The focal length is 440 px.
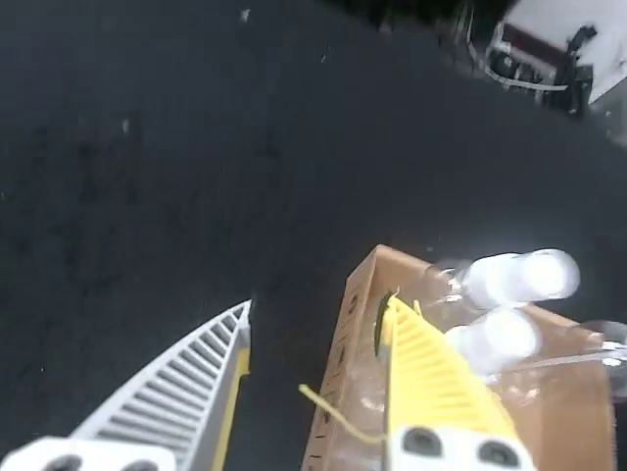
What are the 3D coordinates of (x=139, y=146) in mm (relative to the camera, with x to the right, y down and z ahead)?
(-107, -54, 294)

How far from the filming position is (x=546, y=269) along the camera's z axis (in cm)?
16.8

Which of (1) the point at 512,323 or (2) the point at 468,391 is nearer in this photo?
(2) the point at 468,391

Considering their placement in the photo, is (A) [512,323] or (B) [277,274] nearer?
(A) [512,323]

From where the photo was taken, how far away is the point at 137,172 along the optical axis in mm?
287

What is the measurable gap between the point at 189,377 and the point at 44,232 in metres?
0.212

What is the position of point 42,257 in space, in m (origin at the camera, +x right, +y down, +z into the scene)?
(-0.148, 0.016, 0.255)

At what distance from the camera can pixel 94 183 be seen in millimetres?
277

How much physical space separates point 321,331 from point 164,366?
0.188m

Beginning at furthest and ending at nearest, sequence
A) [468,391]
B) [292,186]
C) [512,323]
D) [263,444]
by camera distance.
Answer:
[292,186]
[263,444]
[512,323]
[468,391]

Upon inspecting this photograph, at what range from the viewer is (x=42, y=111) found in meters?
0.290

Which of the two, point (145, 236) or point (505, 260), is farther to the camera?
point (145, 236)

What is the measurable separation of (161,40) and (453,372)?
1.073 feet

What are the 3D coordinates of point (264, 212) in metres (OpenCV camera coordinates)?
(-0.025, -0.011, 0.295)

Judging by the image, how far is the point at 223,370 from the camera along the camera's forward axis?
0.316 ft

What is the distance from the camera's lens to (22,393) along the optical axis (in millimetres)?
227

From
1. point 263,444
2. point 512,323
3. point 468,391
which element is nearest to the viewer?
point 468,391

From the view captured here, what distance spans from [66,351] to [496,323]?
213 mm

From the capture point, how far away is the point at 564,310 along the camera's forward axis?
323 millimetres

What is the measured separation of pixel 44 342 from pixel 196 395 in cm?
19.2

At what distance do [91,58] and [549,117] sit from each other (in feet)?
1.248

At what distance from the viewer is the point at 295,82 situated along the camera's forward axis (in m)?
0.346

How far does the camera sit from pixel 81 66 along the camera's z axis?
31.3 cm
